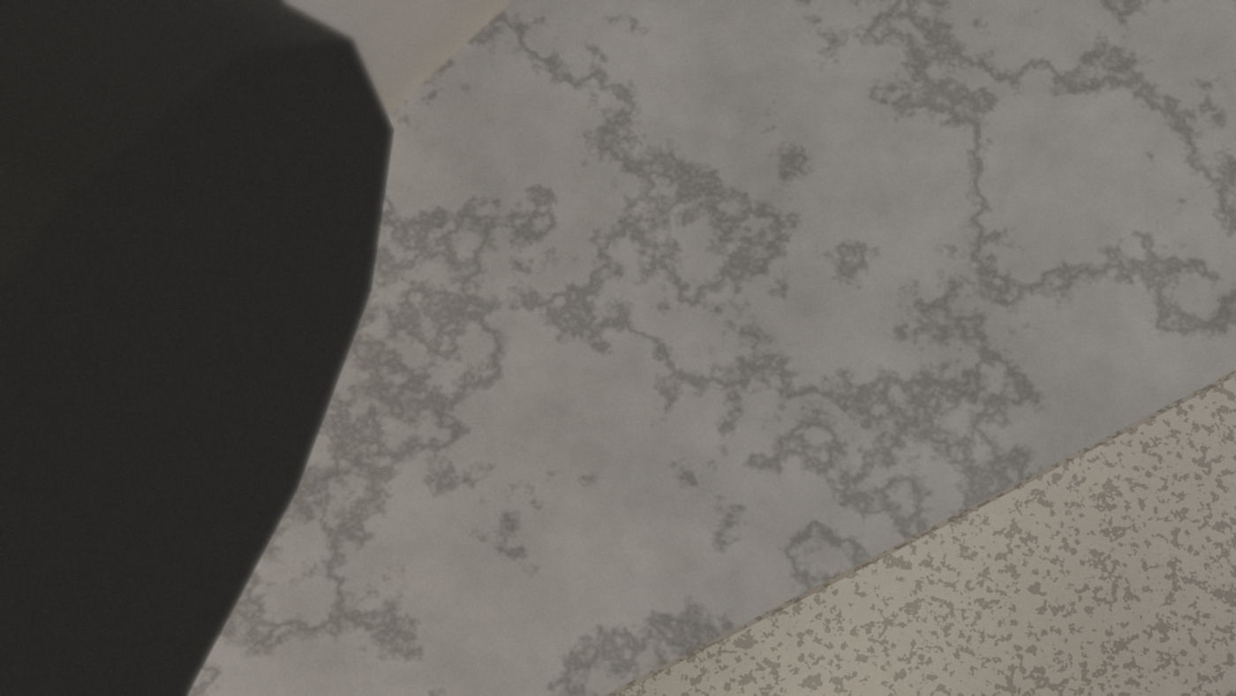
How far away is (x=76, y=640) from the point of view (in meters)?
0.255

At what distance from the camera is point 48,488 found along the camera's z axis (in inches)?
9.19

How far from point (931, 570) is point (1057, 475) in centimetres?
4.0

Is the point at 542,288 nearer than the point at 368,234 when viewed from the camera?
No

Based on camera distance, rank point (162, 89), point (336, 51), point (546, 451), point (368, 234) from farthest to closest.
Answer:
point (546, 451)
point (368, 234)
point (336, 51)
point (162, 89)

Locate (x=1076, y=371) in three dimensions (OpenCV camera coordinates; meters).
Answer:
(0.218, 0.011, 1.652)

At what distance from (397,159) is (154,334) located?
4.787 ft

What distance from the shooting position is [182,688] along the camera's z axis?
0.939 feet

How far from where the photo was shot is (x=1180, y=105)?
1721mm

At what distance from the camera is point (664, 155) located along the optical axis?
1698 mm

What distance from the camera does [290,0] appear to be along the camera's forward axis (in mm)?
276

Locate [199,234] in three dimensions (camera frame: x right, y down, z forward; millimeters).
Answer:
(-28, -8, 236)

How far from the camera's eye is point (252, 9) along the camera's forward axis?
9.42 inches

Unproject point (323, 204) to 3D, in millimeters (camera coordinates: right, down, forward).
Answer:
(-22, -11, 257)

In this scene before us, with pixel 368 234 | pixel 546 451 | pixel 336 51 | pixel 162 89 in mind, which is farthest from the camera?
pixel 546 451

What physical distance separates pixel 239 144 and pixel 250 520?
54 mm

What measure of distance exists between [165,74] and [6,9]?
1.1 centimetres

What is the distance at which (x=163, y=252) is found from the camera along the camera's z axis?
0.231 meters

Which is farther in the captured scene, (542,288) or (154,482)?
(542,288)

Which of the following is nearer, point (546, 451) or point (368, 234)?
point (368, 234)

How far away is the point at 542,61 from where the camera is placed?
1.720 metres
